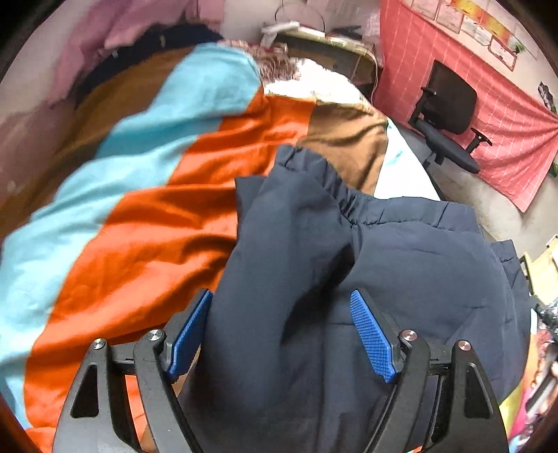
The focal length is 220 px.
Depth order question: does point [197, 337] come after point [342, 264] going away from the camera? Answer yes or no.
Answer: No.
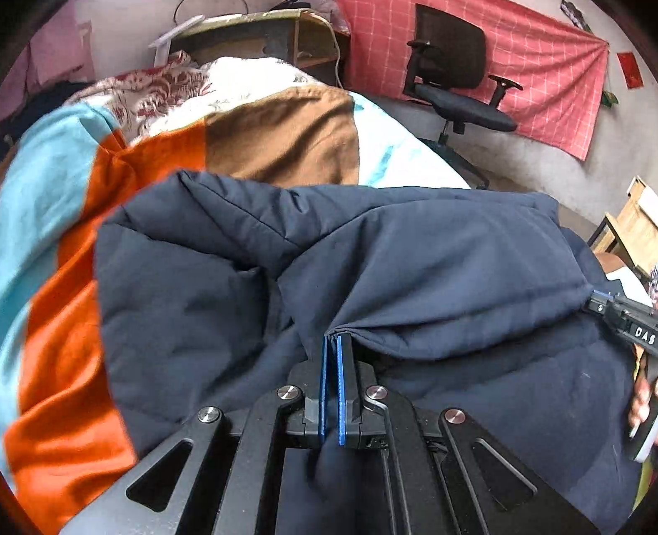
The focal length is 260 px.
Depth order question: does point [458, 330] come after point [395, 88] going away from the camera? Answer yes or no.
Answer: No.
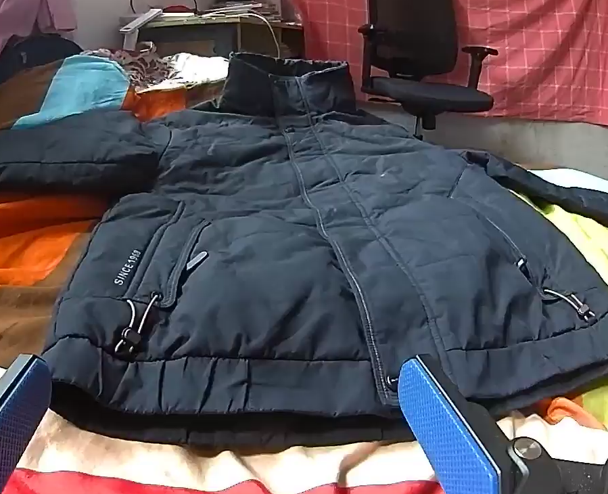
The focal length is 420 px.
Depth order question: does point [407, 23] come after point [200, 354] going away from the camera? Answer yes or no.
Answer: Yes.
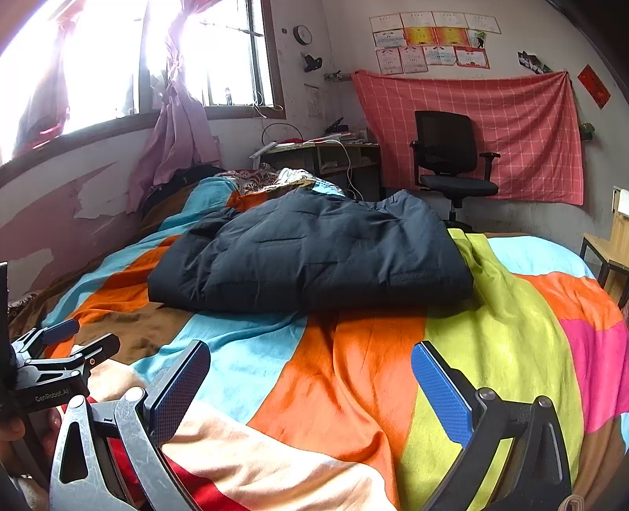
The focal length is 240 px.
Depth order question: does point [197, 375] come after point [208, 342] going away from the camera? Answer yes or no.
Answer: No.
